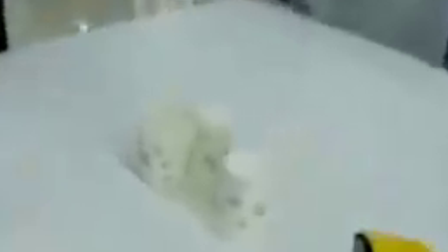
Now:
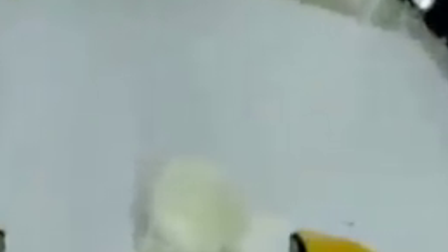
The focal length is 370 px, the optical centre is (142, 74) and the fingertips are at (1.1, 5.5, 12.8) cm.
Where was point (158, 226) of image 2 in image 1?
[157, 146]
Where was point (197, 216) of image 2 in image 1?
[175, 125]
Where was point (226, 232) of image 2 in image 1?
[193, 123]
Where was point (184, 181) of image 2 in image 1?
[159, 111]
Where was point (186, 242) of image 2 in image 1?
[176, 145]
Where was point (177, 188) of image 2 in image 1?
[157, 117]
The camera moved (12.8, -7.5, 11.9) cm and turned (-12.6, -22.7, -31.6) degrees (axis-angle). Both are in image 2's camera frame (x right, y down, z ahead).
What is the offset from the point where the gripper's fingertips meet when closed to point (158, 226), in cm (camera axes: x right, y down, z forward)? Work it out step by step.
In image 1: (157, 146)
Lens distortion: significant, but it mostly cancels in the depth
Without the rotation = (157, 146) rotated by (12.6, 22.7, 31.6) degrees = (283, 108)
Parallax in x = 283 − 158 = 125 px
Pixels from centre = 283 − 142 = 141 px
Depth = (focal length × move right − pixels from centre × move ahead) / parallax = (370 × 12.8 − 141 × 11.9) / 125 = (4736 − 1677.9) / 125 = 3058.1 / 125 = 24.5 cm
Right of the camera ≈ 1.1 cm
Down from the camera ≈ 10.8 cm
From the fingertips = (right, down, depth) − fingertips = (1.1, 10.8, 24.5) − (1.1, 5.5, 12.8) = (0.0, 5.3, 11.7) cm
Would closing now pinch that exact spot? no
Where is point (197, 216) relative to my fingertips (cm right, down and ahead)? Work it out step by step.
In image 1: (175, 125)
Lens distortion: too large to triangulate
Depth ≈ 24.9 cm
Right of the camera ≈ 3.9 cm
Down from the camera ≈ 10.2 cm
From the fingertips = (right, down, depth) − fingertips = (3.9, 10.2, 24.9) − (1.1, 5.5, 12.8) = (2.8, 4.7, 12.1) cm
Would closing now pinch that exact spot? no
